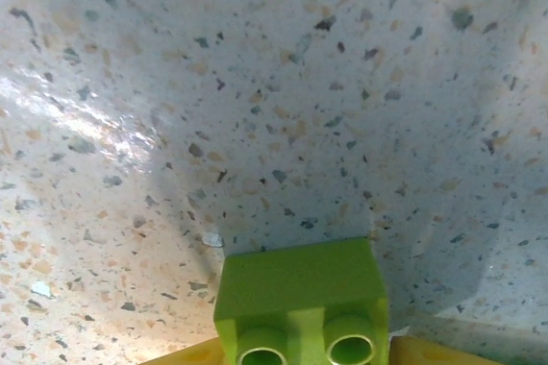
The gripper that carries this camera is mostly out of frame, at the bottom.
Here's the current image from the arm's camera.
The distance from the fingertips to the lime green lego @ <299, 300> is 0.031 m.
